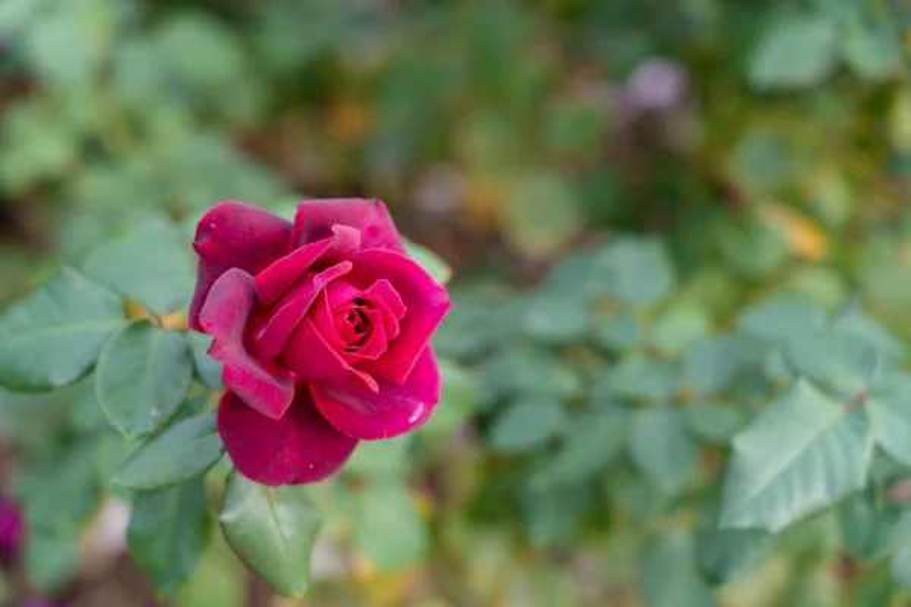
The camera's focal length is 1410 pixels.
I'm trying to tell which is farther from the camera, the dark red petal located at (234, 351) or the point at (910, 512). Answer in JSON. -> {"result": "point at (910, 512)"}
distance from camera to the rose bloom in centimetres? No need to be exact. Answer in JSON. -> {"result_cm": 41}
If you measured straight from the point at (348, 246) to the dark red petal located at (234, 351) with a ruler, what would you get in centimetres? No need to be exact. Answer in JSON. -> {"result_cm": 5}
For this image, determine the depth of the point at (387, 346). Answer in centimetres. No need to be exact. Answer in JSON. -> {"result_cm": 43}
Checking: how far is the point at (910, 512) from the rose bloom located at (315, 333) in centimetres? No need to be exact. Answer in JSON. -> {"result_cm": 25}
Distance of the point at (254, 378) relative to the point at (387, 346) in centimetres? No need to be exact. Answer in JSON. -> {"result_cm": 4}
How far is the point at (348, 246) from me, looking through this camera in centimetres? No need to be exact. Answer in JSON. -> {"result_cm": 42}
